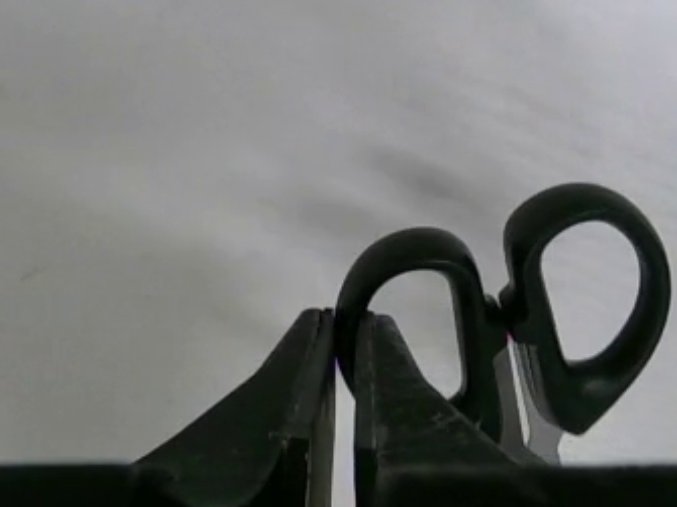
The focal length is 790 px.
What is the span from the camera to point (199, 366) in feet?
0.693

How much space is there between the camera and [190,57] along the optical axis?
0.614ft

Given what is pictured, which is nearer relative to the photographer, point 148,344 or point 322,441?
point 322,441

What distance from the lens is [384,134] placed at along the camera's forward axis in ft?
0.636

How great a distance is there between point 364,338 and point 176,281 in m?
0.090

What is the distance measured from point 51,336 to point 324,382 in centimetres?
11.9

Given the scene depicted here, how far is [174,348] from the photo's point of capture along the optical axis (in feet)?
0.687

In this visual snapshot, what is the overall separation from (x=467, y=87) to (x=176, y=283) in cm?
8.8

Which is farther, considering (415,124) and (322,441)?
(415,124)

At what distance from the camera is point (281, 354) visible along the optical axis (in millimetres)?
119

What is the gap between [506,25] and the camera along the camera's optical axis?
0.612ft

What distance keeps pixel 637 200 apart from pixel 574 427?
73mm

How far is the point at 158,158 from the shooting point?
19.4cm

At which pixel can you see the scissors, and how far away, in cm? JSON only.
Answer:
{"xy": [578, 310], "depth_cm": 21.0}

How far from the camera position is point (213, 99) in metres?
0.190

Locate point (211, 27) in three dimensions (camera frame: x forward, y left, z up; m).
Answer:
(0.185, 0.030, 0.053)

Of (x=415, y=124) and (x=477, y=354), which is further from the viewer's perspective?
(x=415, y=124)

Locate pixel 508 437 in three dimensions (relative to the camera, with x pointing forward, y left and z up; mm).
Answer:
(160, -35, -37)
